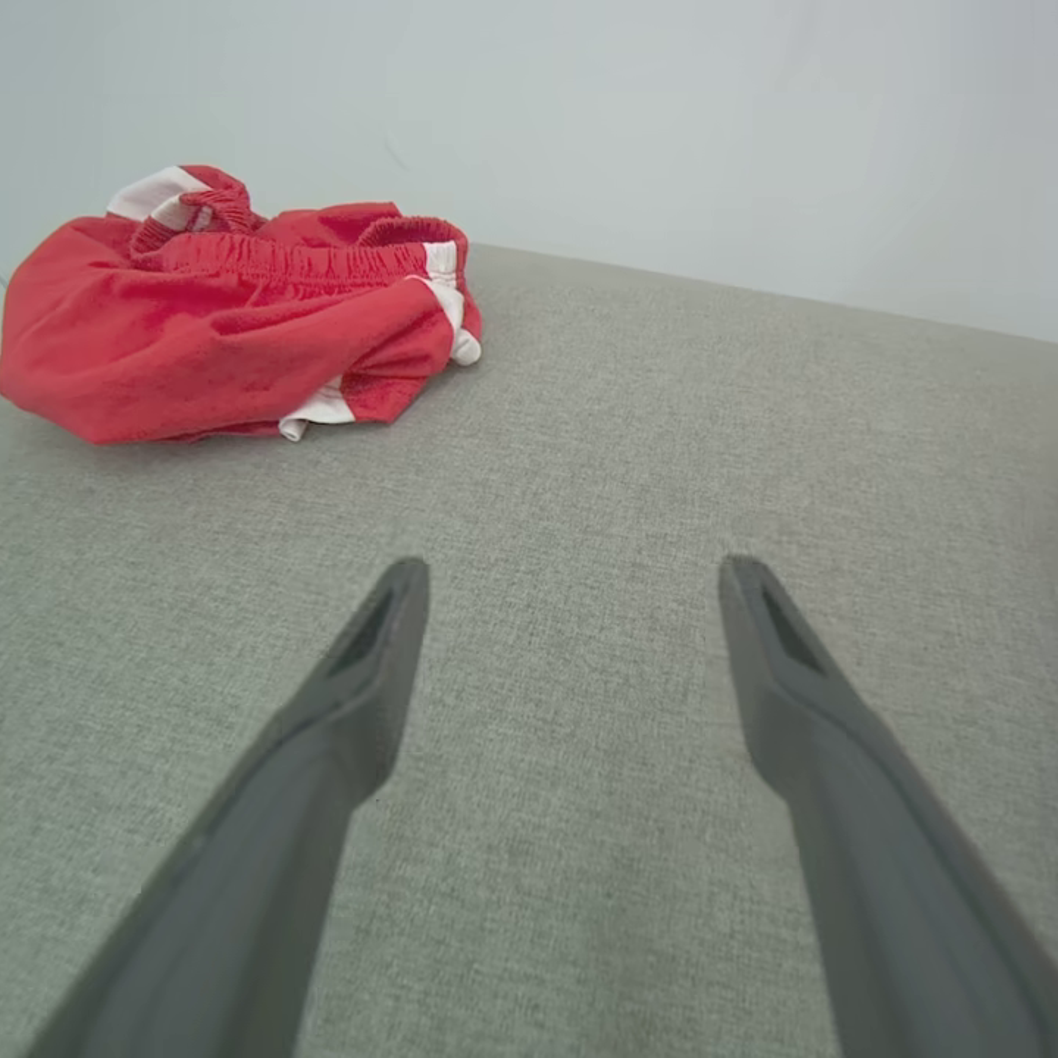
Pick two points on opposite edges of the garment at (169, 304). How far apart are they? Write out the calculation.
Real size ≈ 18.2 cm
Edges: (5, 307), (471, 299)
Apparent size = √((471 − 5)² + (307 − 299)²) = 466 px
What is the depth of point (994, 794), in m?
0.17
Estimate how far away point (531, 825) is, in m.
0.17
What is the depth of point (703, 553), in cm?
22.6
